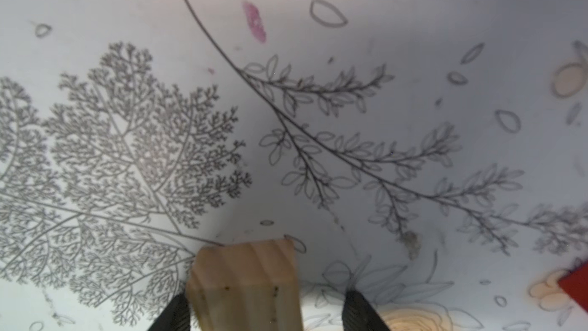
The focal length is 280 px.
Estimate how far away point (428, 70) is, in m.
0.066
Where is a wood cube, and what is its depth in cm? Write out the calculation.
Location: (243, 278)
Edge pixels: (192, 308), (299, 296)
Apparent span = sqrt((299 - 192)^2 + (308 - 296)^2) = 108 px
Physical span ≈ 3.1 cm
Depth = focal length * physical span / apparent span = 280 * 3.1 / 108 = 8.0 cm
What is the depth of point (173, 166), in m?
0.076
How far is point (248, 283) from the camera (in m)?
0.078
